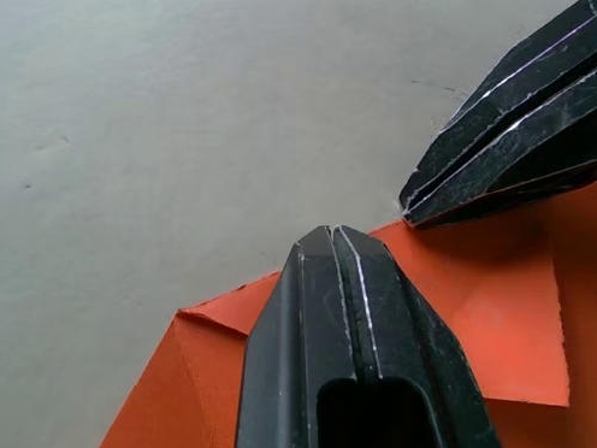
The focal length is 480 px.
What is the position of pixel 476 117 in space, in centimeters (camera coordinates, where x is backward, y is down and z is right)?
(-10.1, -2.3, 3.8)

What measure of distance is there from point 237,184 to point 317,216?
20 mm

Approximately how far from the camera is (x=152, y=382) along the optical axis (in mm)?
87

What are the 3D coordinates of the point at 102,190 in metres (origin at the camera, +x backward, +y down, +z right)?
(-0.109, -0.008, -0.045)

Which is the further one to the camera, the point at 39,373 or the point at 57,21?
the point at 57,21

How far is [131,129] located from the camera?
11.9 centimetres

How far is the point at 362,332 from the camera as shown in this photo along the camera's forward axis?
0.06 m

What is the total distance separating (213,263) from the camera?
102 mm

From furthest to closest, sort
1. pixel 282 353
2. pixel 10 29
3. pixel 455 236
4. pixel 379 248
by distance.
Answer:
pixel 10 29, pixel 455 236, pixel 379 248, pixel 282 353

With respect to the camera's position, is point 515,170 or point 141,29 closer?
point 515,170

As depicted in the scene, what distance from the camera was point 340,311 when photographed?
67 millimetres

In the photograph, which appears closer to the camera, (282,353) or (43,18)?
(282,353)

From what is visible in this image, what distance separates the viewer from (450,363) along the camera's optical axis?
0.06m

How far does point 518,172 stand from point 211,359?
0.07 meters

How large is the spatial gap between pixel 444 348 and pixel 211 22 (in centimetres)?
12.0

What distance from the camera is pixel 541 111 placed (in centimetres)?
9.0

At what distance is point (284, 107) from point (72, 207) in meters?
0.06

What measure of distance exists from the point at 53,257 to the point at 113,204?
17 millimetres

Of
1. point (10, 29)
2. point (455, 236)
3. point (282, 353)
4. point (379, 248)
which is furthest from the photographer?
point (10, 29)

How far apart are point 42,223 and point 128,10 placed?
0.08 metres

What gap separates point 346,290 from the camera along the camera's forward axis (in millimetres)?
71

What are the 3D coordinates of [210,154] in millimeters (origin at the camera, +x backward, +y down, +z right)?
(-117, -17, -22)

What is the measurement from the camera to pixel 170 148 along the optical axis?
11.7cm
